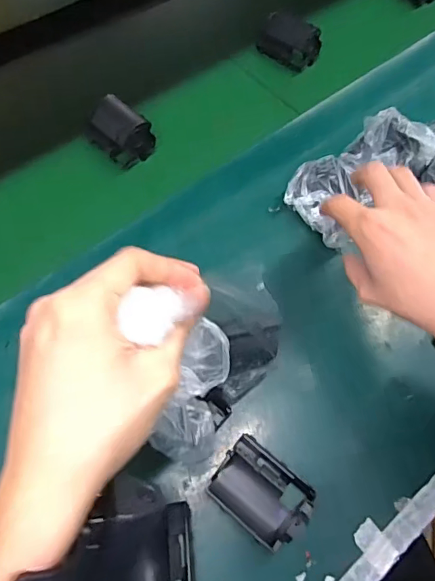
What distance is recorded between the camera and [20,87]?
0.595 meters

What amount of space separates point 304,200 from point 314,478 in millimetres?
247

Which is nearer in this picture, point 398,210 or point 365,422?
point 398,210

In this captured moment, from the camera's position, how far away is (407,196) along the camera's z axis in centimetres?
33.1

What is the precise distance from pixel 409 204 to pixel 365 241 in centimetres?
4.1

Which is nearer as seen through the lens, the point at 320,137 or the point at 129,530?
the point at 129,530

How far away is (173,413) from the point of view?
11.48 inches

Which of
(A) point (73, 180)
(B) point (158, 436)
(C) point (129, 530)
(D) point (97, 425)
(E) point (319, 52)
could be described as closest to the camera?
(D) point (97, 425)

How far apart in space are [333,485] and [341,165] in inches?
11.50

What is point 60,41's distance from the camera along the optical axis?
1.974ft

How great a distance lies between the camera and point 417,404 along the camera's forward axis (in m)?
0.407

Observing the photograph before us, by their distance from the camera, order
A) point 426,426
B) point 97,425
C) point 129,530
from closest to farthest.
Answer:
point 97,425 → point 129,530 → point 426,426

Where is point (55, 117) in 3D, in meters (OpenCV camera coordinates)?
(-0.214, -0.231, 0.625)

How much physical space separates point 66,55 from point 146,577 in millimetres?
590

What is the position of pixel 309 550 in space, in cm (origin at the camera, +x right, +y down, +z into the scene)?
(6.9, 19.1, 36.3)

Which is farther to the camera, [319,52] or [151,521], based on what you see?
[319,52]

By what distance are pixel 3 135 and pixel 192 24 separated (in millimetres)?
300

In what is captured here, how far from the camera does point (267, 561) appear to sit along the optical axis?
361 mm

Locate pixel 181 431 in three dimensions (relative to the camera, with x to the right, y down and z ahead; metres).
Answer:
(-0.021, 0.084, 0.293)

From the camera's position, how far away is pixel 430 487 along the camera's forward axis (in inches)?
15.00

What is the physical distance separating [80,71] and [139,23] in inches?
4.10

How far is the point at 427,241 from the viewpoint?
305mm

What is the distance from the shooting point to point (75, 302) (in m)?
0.229
